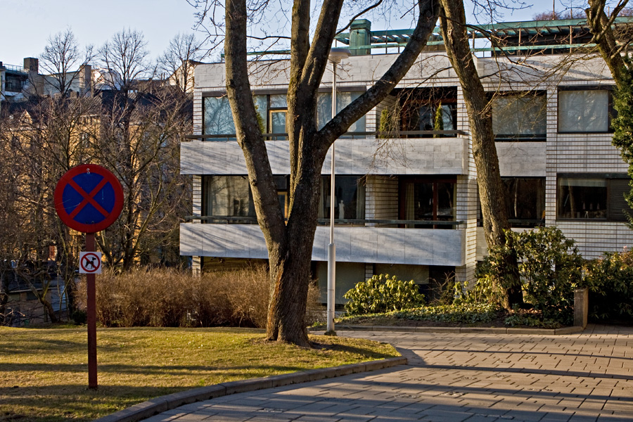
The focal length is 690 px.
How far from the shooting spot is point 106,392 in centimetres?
691

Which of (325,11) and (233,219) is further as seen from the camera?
(233,219)

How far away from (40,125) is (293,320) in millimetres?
24116

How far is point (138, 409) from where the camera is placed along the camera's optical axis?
6.25 m

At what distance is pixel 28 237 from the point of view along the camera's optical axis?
96.2ft

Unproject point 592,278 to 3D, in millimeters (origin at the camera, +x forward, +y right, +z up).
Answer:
(15750, 6325, -1555)

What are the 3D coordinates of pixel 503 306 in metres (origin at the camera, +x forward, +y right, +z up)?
(15.91, 4.34, -2.21)

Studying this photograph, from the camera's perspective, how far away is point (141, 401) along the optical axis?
6578 millimetres

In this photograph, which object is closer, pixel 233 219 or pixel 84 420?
pixel 84 420

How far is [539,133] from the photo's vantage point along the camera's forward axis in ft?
82.1

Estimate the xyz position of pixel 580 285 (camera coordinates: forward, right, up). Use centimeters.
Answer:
(1559, 599, -168)

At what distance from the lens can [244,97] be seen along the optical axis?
34.3ft

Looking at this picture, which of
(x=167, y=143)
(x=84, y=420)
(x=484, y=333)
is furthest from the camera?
(x=167, y=143)

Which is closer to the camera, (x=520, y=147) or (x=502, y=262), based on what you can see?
(x=502, y=262)

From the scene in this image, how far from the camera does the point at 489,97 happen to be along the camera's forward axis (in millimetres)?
24203

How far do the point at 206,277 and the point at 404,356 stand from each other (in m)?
9.13

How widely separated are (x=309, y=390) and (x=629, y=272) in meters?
10.8

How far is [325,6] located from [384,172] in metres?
14.2

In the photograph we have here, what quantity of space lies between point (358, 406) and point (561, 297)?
9871 mm

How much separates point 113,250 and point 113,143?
4.94 meters

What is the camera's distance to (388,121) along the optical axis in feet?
72.5

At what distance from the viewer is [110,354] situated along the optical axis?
9555mm

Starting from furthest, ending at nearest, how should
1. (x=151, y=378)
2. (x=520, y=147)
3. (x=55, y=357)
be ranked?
(x=520, y=147) → (x=55, y=357) → (x=151, y=378)
